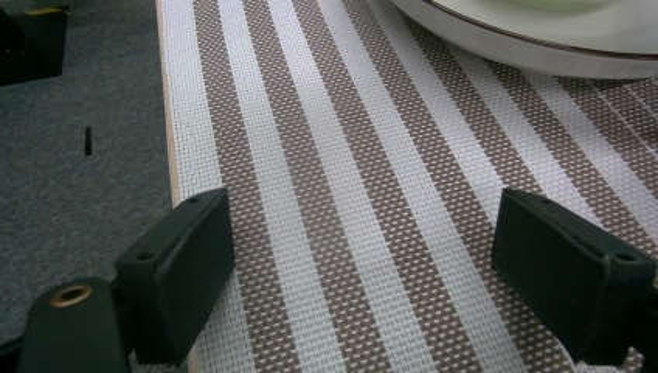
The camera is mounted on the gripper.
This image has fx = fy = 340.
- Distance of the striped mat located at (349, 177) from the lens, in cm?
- 11.6 cm
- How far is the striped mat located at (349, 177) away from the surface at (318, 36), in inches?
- 2.8 in
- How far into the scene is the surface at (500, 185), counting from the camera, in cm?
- 11.4 cm
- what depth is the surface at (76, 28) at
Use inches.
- 44.6 in
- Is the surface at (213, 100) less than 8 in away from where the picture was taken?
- yes
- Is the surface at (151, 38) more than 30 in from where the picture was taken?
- yes
